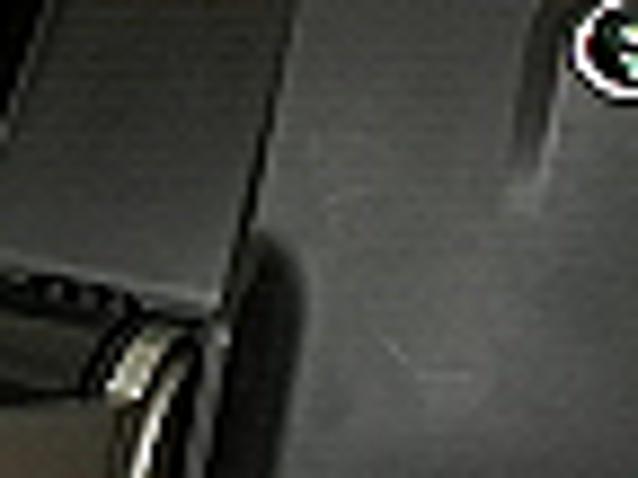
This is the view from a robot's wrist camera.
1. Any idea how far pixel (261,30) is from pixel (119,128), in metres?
about 0.109m
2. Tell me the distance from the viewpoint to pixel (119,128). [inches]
about 19.3in
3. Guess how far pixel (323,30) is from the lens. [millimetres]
about 444mm
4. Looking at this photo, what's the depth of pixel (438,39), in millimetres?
about 436mm
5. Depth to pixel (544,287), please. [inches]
about 16.3in
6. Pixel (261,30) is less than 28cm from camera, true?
no
